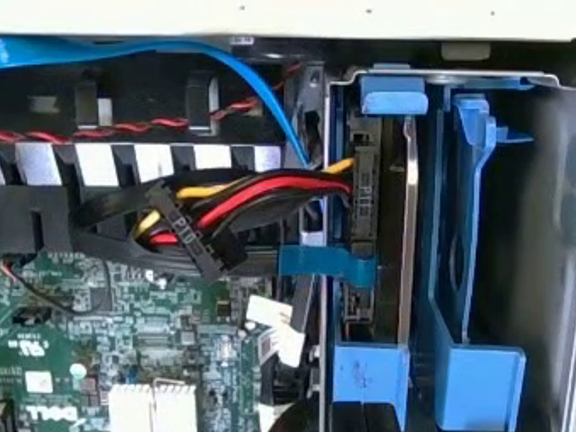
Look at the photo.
> Compute the depth of the spot at pixel (11, 358) in camera coordinates.
about 34.8 centimetres
> distance from camera to the spot at pixel (99, 388)?
about 35.1 centimetres
> Which is further off, the spot at pixel (4, 322) or the spot at pixel (2, 121)?
the spot at pixel (4, 322)
